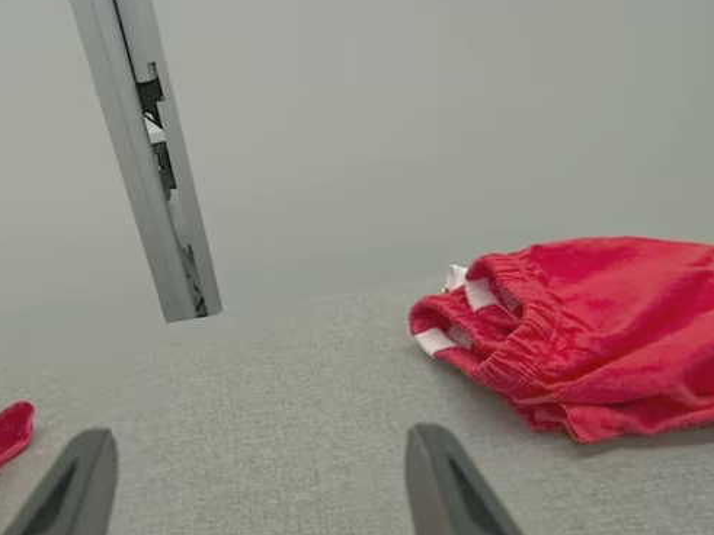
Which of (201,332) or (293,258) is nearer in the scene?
(201,332)

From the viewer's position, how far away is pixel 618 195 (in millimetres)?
802

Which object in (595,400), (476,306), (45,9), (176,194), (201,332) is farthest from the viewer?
(176,194)

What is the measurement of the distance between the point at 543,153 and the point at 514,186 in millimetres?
42

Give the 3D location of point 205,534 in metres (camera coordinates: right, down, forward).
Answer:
(-0.057, 0.101, 0.264)

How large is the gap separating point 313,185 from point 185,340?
13.67 inches

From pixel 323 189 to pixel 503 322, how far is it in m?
0.435

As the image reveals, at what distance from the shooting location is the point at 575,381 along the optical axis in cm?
28.6

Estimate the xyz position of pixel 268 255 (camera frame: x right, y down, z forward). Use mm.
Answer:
(-96, -12, 772)

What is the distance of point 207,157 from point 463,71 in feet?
0.847

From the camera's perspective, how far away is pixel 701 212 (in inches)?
32.37

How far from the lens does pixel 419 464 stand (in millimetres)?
101

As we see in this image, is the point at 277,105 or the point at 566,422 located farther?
the point at 277,105

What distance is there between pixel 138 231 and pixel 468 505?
2.253ft

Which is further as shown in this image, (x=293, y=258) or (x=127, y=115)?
(x=293, y=258)

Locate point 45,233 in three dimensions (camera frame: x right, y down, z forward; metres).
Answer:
(-0.319, -0.036, 0.714)

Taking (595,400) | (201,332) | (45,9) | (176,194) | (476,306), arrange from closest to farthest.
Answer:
(595,400)
(476,306)
(201,332)
(45,9)
(176,194)

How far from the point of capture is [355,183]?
75.5cm

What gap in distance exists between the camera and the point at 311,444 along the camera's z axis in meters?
0.312

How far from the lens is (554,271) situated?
0.383m

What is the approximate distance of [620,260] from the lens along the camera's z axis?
15.57 inches

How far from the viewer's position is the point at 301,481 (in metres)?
0.289

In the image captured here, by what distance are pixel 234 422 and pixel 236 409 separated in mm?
11
